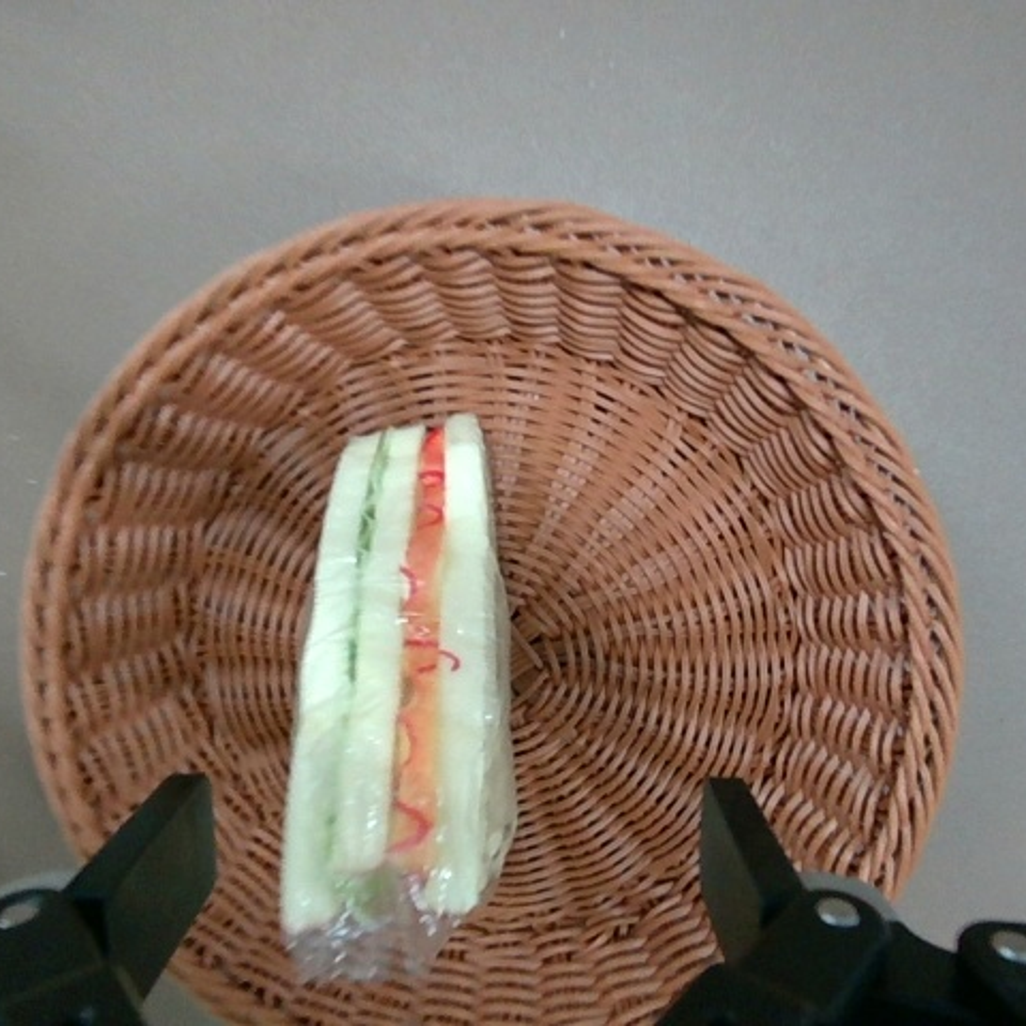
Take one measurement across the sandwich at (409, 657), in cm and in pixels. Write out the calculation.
Actual span ≈ 15.2 cm
Endpoints: (392, 969), (422, 425)
Span in pixels = √((422 - 392)² + (969 - 425)²) = 545 px
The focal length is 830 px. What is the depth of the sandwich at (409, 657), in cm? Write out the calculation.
Depth = focal length × actual span / span in pixels = 830 × 15.2 / 545 = 23.1 cm
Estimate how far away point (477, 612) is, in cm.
22.7
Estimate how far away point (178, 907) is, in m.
0.133
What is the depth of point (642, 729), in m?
0.297
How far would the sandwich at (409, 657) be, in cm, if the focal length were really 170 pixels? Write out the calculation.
Depth = focal length × actual span / span in pixels = 170 × 15.2 / 545 = 4.7 cm
